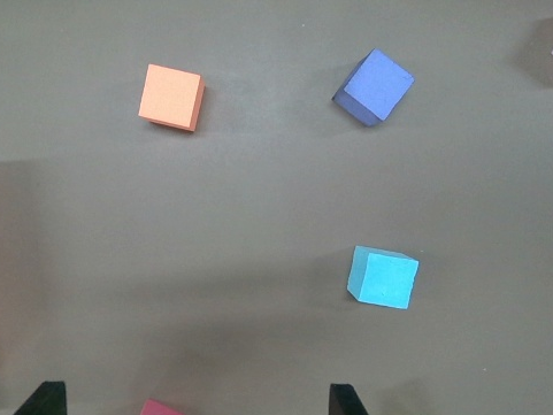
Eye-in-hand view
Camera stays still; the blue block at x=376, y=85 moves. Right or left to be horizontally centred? left
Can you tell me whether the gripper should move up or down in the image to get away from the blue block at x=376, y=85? down
